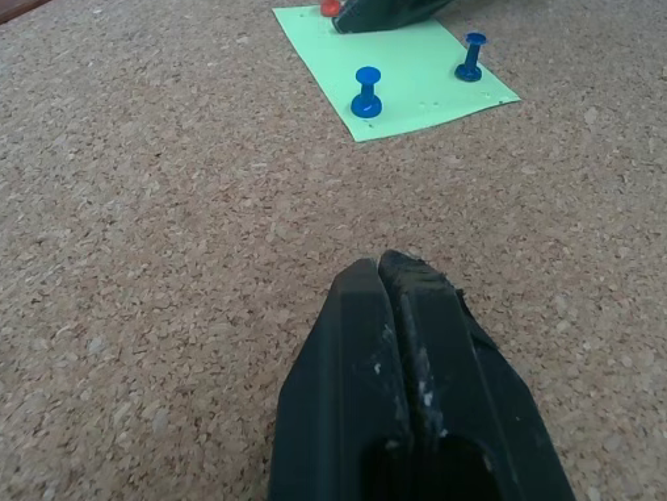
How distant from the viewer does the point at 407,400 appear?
2.46 inches

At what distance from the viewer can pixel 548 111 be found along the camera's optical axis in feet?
0.477

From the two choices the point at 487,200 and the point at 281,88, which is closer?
the point at 487,200

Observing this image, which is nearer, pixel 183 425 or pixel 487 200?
pixel 183 425

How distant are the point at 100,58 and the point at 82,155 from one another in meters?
0.048

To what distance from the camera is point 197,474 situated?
8.5 centimetres

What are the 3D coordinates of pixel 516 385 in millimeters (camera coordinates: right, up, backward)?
(24, -18, -68)

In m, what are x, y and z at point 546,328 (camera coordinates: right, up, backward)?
(0.042, -0.015, -0.101)

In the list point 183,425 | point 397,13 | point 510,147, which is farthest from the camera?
point 397,13

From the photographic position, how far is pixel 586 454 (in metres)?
0.087

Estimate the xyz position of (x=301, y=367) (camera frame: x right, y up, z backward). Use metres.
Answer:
(-0.005, -0.017, -0.074)

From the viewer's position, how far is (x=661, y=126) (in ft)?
0.463

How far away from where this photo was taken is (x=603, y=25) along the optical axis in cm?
17.7

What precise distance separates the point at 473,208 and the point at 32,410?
0.325 ft

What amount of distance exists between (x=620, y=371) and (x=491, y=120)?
76 mm

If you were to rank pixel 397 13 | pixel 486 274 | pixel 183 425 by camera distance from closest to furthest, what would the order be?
pixel 183 425, pixel 486 274, pixel 397 13

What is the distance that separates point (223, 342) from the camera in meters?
0.099

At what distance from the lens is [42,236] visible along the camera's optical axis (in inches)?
4.54

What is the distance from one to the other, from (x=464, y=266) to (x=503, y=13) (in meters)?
0.119

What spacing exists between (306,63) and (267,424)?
0.370 feet

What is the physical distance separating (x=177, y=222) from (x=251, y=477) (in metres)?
0.059

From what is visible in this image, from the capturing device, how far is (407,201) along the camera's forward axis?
12.3 centimetres

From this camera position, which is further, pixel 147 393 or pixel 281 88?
pixel 281 88
